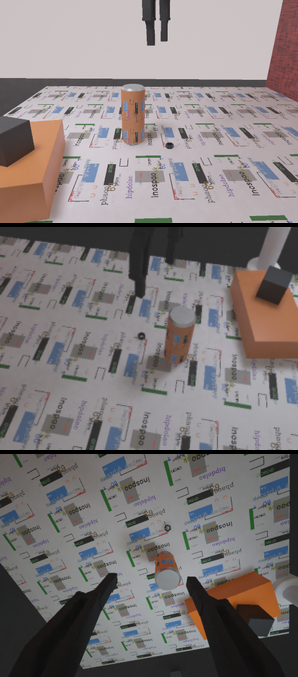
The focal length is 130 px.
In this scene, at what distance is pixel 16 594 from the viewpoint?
5.152ft

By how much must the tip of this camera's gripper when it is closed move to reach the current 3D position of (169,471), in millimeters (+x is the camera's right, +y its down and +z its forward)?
(44, -238, 147)

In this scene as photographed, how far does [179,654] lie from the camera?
1.75 metres

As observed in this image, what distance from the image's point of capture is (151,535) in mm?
360

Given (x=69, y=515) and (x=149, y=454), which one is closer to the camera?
(x=149, y=454)

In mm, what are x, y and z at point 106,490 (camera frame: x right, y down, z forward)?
(-108, -190, 328)

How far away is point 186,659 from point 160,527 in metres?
2.05

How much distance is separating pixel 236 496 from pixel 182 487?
135 mm

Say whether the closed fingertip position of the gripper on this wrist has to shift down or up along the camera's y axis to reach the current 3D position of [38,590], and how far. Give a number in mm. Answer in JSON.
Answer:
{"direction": "down", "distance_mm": 72}

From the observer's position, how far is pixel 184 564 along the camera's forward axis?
1.258ft

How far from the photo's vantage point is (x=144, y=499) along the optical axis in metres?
0.33

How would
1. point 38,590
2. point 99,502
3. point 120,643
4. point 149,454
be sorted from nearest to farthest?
point 149,454, point 99,502, point 38,590, point 120,643

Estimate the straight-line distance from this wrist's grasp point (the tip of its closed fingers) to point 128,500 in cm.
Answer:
26.0

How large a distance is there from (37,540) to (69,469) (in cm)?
22.8

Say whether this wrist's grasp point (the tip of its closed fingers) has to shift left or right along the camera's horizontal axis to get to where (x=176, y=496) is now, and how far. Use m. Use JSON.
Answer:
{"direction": "right", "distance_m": 0.065}

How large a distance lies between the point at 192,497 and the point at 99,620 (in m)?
0.50

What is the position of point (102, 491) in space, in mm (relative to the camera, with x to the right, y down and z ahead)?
(-118, -189, 329)

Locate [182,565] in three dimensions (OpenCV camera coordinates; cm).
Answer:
(9.8, 0.1, 38.6)

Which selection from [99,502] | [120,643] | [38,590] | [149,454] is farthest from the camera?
[120,643]

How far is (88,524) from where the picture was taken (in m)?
0.36

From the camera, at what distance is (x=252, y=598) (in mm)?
338

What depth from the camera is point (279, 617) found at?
426 millimetres

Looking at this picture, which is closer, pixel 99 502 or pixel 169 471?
pixel 169 471

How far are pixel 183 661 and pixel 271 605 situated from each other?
191.3 centimetres

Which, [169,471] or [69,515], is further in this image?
[69,515]

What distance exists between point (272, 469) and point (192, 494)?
178 mm

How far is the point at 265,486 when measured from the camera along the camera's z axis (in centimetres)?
30.2
